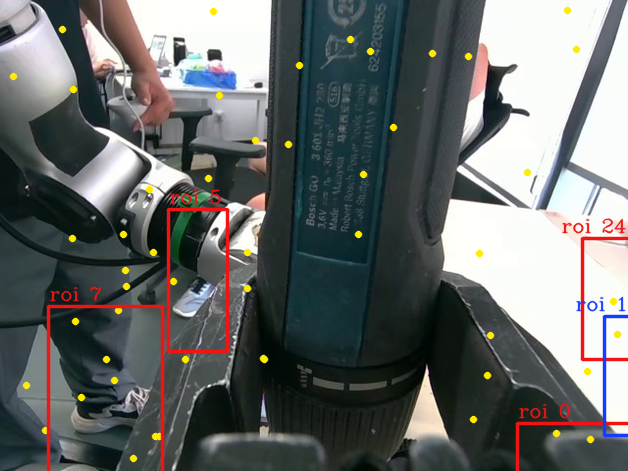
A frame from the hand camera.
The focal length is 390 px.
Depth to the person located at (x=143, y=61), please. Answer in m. 0.810 metres
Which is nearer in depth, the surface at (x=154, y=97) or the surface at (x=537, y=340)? the surface at (x=537, y=340)
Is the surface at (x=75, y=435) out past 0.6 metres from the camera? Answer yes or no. yes
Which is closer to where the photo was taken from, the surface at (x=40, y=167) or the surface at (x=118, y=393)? the surface at (x=40, y=167)
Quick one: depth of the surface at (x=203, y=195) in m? 0.263 metres
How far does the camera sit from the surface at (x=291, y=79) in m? 0.062 metres
